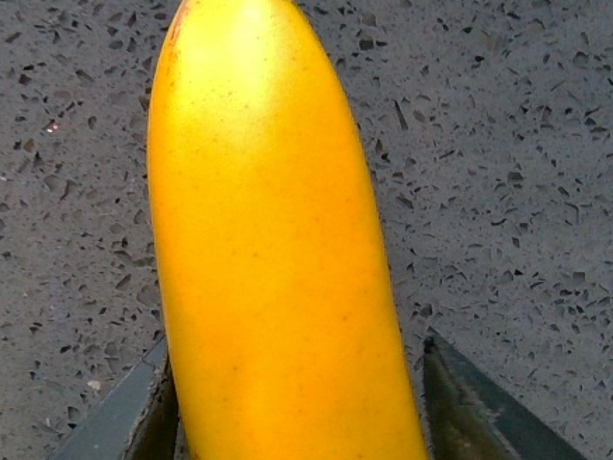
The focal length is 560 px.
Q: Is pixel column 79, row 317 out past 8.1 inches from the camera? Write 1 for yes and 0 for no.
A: 0
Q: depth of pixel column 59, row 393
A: Approximately 4.1 inches.
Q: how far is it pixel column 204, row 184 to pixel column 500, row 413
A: Approximately 2.0 inches.
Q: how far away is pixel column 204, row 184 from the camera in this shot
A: Approximately 3.0 inches.
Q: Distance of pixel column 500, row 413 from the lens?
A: Approximately 3.1 inches.
